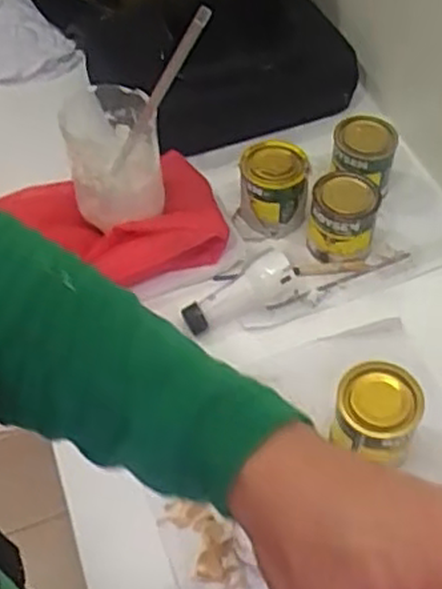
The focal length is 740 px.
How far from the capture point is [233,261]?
2.587 ft

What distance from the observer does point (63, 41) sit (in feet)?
3.374

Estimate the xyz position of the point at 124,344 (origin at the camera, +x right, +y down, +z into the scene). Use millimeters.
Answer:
(-45, 23, 353)

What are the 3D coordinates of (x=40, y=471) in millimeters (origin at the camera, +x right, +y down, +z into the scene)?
(-155, 152, 657)

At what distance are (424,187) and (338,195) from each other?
15.1 cm

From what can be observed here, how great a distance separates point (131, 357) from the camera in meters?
0.349

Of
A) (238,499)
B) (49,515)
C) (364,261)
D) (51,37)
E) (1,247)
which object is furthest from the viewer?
(51,37)

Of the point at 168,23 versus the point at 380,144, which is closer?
the point at 380,144

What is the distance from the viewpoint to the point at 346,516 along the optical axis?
28.5 cm

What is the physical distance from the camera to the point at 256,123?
3.029 ft

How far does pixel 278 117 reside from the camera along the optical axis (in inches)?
36.83

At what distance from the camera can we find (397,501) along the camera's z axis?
29.1cm

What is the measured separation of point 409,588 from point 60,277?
0.216m

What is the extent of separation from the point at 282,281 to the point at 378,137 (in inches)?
7.99

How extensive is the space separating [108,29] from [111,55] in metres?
0.038

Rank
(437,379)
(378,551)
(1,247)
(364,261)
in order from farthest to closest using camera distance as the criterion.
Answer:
(364,261) → (437,379) → (1,247) → (378,551)

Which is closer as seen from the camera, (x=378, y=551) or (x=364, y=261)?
(x=378, y=551)

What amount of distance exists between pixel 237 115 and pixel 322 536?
71.6 cm

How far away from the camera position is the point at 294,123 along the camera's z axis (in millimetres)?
937

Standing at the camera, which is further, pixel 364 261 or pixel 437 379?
pixel 364 261

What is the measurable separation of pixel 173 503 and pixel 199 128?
0.459 meters

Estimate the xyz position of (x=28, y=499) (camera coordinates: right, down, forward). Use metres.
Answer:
(-0.160, 0.171, 0.641)

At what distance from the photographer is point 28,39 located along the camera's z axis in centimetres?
103.0
